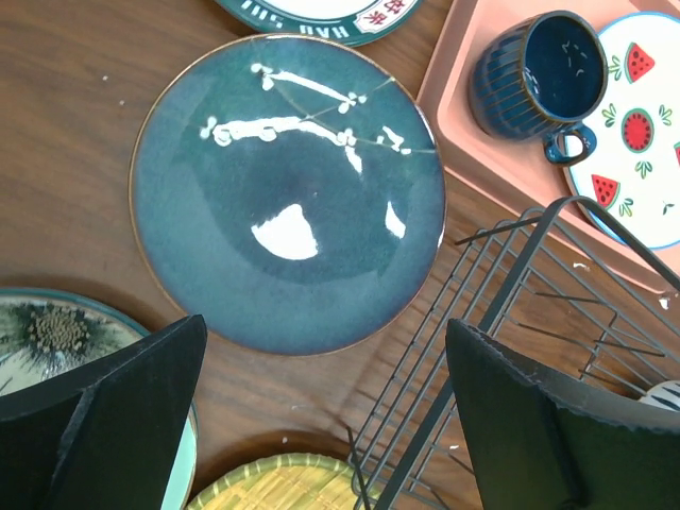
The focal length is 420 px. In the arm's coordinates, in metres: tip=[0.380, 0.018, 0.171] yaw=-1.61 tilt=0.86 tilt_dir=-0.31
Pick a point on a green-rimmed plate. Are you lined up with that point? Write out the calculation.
Green-rimmed plate: pixel (347, 21)
Spot straight below the gripper: (269, 288)
Offset right in the picture ≈ 0.054 m
Offset up in the picture ≈ 0.190 m
Picture right, in the arm's axes = (cos(yaw), sin(yaw)) = (cos(-1.61), sin(-1.61)) = (-0.039, -0.999)
Picture up, in the arm's axes = (-sin(yaw), cos(yaw)) = (0.999, -0.039)
Move = offset right × picture right + offset up × picture up = 0.054 × (-0.039, -0.999) + 0.190 × (0.999, -0.039) = (0.188, -0.061) m
Goal = tip + move = (0.380, 0.018) + (0.188, -0.061) = (0.568, -0.043) m
Length of the move = √(0.188² + (-0.061)²) = 0.198 m
Lined up (within 0.02 m)? 0.198 ≥ 0.02, so no
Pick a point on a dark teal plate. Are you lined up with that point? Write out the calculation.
Dark teal plate: pixel (289, 201)
Spot straight below the gripper: (269, 288)
Offset right in the picture ≈ 0.015 m
Offset up in the picture ≈ 0.061 m
Picture right, in the arm's axes = (cos(yaw), sin(yaw)) = (cos(-1.61), sin(-1.61)) = (-0.039, -0.999)
Picture up, in the arm's axes = (-sin(yaw), cos(yaw)) = (0.999, -0.039)
Move = offset right × picture right + offset up × picture up = 0.015 × (-0.039, -0.999) + 0.061 × (0.999, -0.039) = (0.060, -0.017) m
Goal = tip + move = (0.380, 0.018) + (0.060, -0.017) = (0.440, 0.001) m
Length of the move = √(0.060² + (-0.017)²) = 0.062 m
Lined up (within 0.02 m)? 0.062 ≥ 0.02, so no
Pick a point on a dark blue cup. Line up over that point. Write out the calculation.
Dark blue cup: pixel (556, 57)
Spot straight below the gripper: (269, 288)
Offset right in the picture ≈ 0.211 m
Offset up in the picture ≈ 0.175 m
Picture right, in the arm's axes = (cos(yaw), sin(yaw)) = (cos(-1.61), sin(-1.61)) = (-0.039, -0.999)
Picture up, in the arm's axes = (-sin(yaw), cos(yaw)) = (0.999, -0.039)
Move = offset right × picture right + offset up × picture up = 0.211 × (-0.039, -0.999) + 0.175 × (0.999, -0.039) = (0.167, -0.218) m
Goal = tip + move = (0.380, 0.018) + (0.167, -0.218) = (0.547, -0.200) m
Length of the move = √(0.167² + (-0.218)²) = 0.275 m
Already lined up (within 0.02 m)? 0.275 ≥ 0.02, so no
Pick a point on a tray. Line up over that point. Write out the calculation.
Tray: pixel (511, 172)
Spot straight below the gripper: (269, 288)
Offset right in the picture ≈ 0.198 m
Offset up in the picture ≈ 0.092 m
Picture right, in the arm's axes = (cos(yaw), sin(yaw)) = (cos(-1.61), sin(-1.61)) = (-0.039, -0.999)
Picture up, in the arm's axes = (-sin(yaw), cos(yaw)) = (0.999, -0.039)
Move = offset right × picture right + offset up × picture up = 0.198 × (-0.039, -0.999) + 0.092 × (0.999, -0.039) = (0.084, -0.201) m
Goal = tip + move = (0.380, 0.018) + (0.084, -0.201) = (0.464, -0.183) m
Length of the move = √(0.084² + (-0.201)²) = 0.218 m
Already lined up (within 0.02 m)? 0.218 ≥ 0.02, so no
